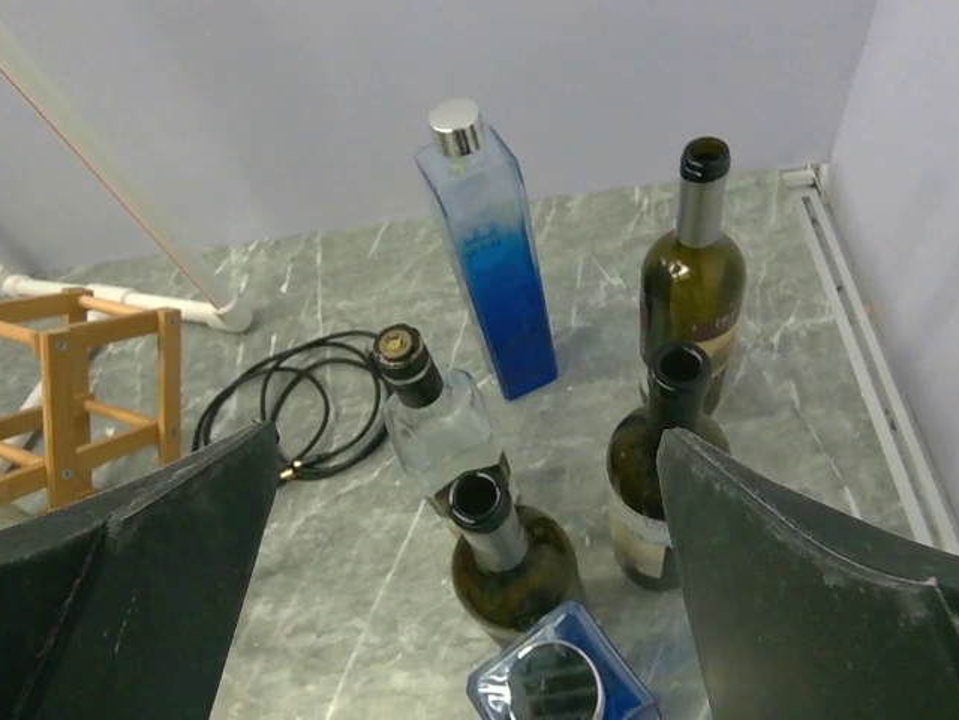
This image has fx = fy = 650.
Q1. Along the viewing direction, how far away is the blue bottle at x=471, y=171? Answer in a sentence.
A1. The camera is 0.425 metres from the blue bottle at x=471, y=171.

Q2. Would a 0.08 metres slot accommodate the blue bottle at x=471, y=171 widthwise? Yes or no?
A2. yes

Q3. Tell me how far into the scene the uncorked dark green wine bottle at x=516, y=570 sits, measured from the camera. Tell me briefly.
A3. 0.344 metres, roughly.

